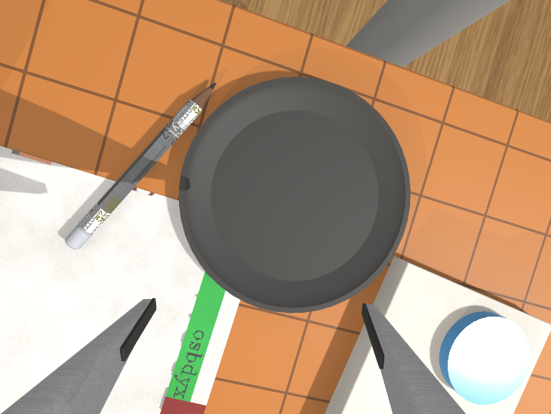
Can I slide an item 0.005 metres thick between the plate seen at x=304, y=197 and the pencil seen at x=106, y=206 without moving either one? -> yes
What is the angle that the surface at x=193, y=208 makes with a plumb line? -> 61°
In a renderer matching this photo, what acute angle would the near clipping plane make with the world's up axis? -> 81°
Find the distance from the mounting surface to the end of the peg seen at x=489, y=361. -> 0.009 metres
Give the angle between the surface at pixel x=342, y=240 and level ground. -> 0°
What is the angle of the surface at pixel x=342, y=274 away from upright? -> 67°
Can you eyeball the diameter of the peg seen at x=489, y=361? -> 0.054 metres
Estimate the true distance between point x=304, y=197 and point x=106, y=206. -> 0.111 metres
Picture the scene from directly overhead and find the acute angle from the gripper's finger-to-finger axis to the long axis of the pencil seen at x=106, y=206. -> 49°
